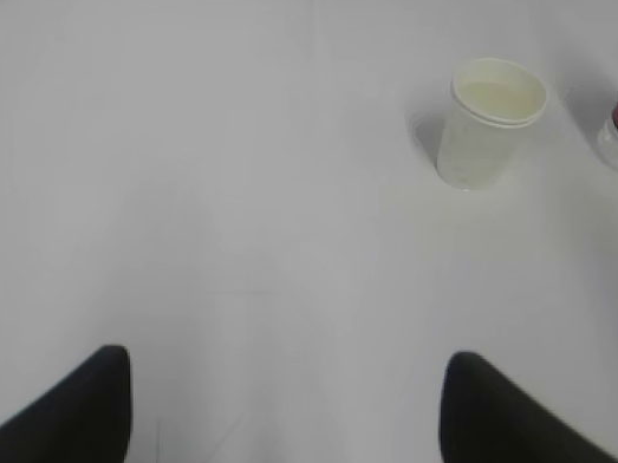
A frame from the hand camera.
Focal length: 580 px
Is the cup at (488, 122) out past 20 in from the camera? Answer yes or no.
no
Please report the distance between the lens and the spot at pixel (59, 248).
41.6 cm
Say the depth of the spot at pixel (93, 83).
53.9 cm
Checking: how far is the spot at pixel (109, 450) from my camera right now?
10.6 cm
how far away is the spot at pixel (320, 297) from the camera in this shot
40.1 cm
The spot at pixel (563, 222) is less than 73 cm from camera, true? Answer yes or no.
yes
